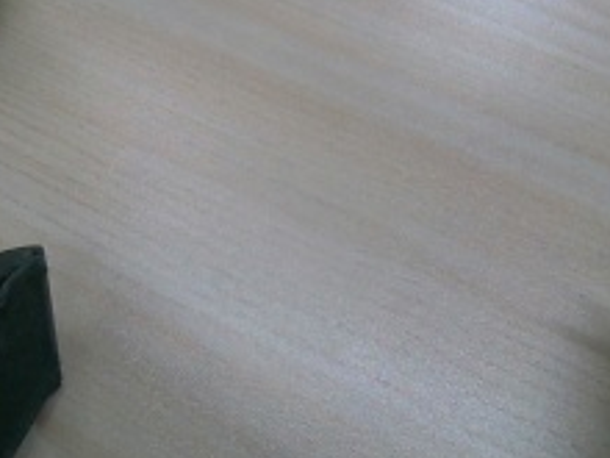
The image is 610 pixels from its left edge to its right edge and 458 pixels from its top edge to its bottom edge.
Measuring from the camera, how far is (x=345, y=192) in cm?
11.3

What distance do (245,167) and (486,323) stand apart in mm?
52

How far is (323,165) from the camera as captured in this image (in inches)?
4.54

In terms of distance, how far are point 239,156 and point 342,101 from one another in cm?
2.4

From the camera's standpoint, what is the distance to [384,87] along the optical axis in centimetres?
12.4

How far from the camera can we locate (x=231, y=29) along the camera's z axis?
13.0 centimetres

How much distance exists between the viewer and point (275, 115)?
0.394 ft

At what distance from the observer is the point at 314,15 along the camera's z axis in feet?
0.434

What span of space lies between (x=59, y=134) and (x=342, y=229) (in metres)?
0.058

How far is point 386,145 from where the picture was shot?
11.8cm

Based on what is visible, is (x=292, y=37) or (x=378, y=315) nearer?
(x=378, y=315)

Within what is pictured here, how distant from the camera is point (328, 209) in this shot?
111mm

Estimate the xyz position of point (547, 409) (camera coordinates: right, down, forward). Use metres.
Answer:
(0.039, 0.029, 0.097)

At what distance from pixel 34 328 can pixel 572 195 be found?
95mm

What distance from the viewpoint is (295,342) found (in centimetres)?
10.0

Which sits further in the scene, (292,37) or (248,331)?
(292,37)

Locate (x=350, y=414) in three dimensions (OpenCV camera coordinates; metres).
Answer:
(0.007, 0.029, 0.095)

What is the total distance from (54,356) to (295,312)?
39 mm

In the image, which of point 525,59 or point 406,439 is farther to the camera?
point 525,59

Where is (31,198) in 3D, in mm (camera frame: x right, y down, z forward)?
(-51, -6, 111)

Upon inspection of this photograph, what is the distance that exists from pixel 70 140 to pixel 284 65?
46 mm
